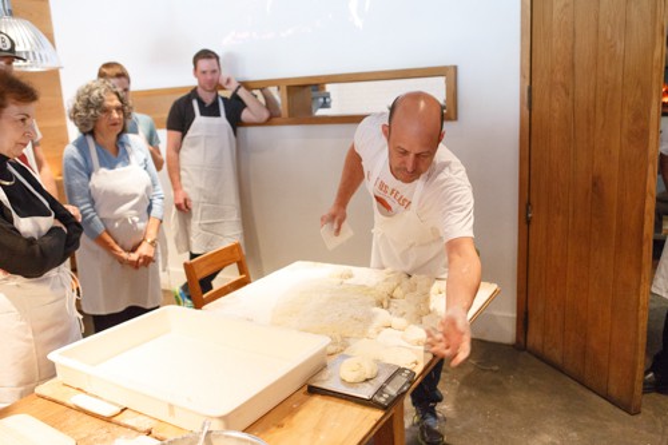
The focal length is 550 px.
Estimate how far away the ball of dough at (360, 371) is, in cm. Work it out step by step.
Edges: (339, 369), (378, 369)
Real size ≈ 8.8 cm
Size in the image = 378 - 339 = 39 px
Depth = focal length × real size / size in the image = 550 × 8.8 / 39 = 124.1 cm
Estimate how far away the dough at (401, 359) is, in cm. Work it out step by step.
Edges: (381, 351), (418, 362)
Real size ≈ 9.8 cm
Size in the image = √((418 - 381)² + (362 - 351)²) = 39 px
Depth = focal length × real size / size in the image = 550 × 9.8 / 39 = 138.2 cm
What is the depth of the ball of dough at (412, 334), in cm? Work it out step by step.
Edges: (401, 335), (426, 335)
Real size ≈ 6.9 cm
Size in the image = 426 - 401 = 25 px
Depth = focal length × real size / size in the image = 550 × 6.9 / 25 = 151.8 cm
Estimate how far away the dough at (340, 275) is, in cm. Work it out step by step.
Edges: (330, 275), (353, 274)
Real size ≈ 8.9 cm
Size in the image = √((353 - 330)² + (275 - 274)²) = 23 px
Depth = focal length × real size / size in the image = 550 × 8.9 / 23 = 212.8 cm
